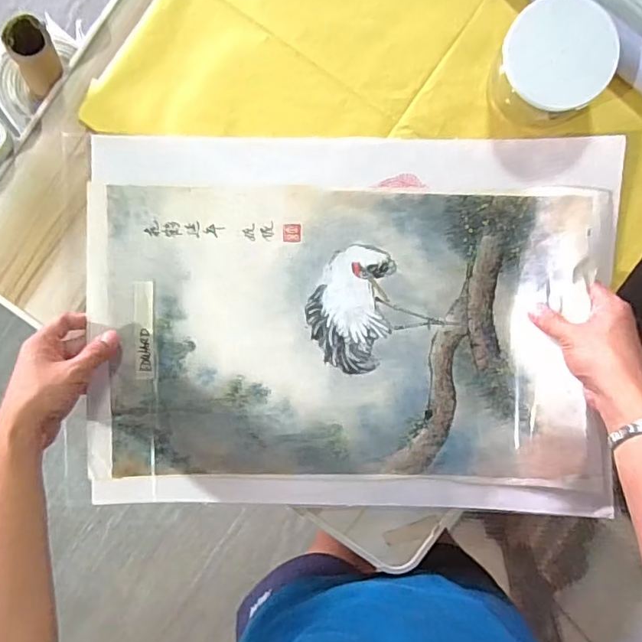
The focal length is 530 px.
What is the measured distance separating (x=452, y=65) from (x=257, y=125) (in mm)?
209

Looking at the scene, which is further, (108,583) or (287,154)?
(108,583)

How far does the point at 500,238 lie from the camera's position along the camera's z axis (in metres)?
0.540

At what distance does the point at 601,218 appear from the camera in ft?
1.694

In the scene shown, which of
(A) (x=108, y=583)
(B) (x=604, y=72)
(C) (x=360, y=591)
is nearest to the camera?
(B) (x=604, y=72)

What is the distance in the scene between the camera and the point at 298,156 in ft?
1.784

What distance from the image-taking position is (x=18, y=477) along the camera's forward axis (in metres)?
0.426

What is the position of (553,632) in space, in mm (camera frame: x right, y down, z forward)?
(384, 514, 863)

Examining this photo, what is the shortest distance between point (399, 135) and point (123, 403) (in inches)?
15.59

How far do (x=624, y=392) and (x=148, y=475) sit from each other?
45.6cm

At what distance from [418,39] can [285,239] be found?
0.244 metres

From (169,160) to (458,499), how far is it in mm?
464

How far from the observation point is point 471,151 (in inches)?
21.30

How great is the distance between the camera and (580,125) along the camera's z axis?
533 mm

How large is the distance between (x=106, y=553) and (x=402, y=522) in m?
1.050

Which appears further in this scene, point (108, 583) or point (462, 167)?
point (108, 583)

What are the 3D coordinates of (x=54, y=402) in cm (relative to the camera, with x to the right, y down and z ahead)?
(-23.7, 7.2, 46.9)

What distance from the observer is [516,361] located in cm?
53.9

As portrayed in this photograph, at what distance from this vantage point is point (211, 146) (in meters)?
0.546

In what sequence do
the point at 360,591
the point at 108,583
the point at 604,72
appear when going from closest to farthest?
the point at 604,72
the point at 360,591
the point at 108,583

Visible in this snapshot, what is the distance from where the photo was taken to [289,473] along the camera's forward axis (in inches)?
21.58

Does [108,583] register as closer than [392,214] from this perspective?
No

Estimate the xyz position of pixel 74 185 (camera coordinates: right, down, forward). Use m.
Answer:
(-0.254, -0.139, 0.547)
